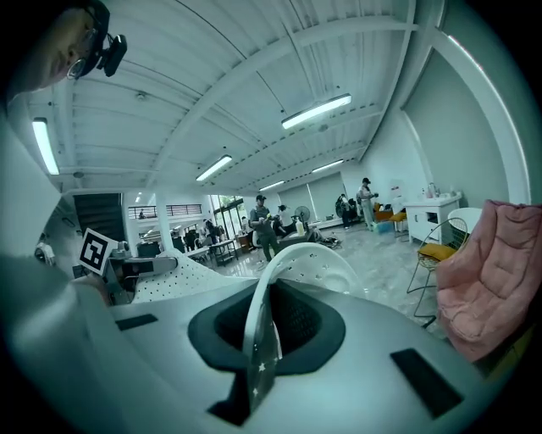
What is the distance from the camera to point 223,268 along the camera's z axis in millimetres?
3903

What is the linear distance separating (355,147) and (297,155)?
2.026 metres

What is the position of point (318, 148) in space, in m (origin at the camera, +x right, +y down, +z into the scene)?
(1.605, -2.077, 3.675)

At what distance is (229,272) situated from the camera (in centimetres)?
342.3

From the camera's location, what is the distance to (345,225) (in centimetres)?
476.1

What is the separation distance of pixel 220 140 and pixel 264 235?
7.370 ft

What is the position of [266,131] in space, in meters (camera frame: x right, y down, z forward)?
(-0.023, -1.740, 2.448)

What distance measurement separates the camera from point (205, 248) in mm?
3682

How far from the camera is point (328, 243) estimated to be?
3.442 meters

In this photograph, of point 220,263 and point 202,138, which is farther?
point 220,263

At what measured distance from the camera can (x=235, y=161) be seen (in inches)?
135.44

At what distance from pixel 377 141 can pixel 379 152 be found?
0.992 feet

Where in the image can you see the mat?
(297,271)

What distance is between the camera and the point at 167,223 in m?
3.075

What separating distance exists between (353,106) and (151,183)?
5.049 meters

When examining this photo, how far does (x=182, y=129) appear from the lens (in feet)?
5.094

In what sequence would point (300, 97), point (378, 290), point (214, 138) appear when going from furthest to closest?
1. point (214, 138)
2. point (300, 97)
3. point (378, 290)

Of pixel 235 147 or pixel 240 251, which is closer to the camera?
pixel 235 147
